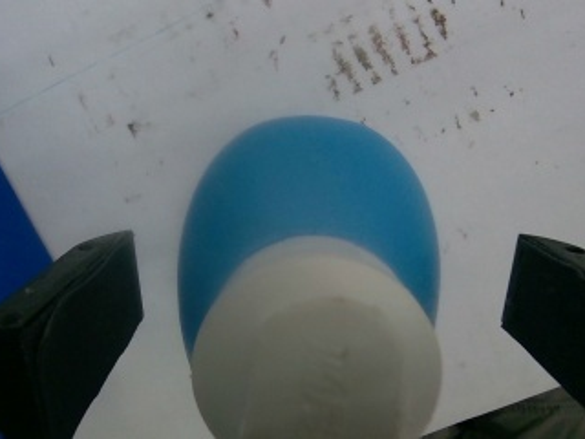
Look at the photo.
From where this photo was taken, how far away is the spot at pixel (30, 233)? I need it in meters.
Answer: 0.232
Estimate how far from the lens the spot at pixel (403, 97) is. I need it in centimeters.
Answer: 22.5
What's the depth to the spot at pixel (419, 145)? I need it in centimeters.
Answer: 23.1
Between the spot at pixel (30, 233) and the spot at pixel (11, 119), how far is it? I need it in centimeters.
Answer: 6.7
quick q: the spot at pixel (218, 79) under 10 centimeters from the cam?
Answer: no
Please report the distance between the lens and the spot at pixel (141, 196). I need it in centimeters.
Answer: 23.5
